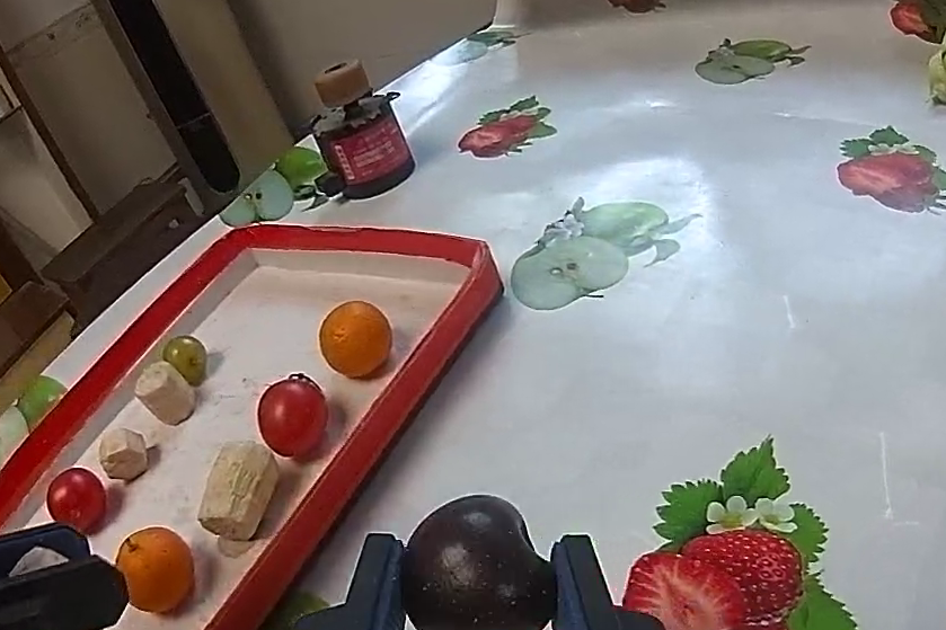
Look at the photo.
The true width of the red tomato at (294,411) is 3.1 cm.
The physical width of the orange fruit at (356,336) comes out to 3.3 cm.
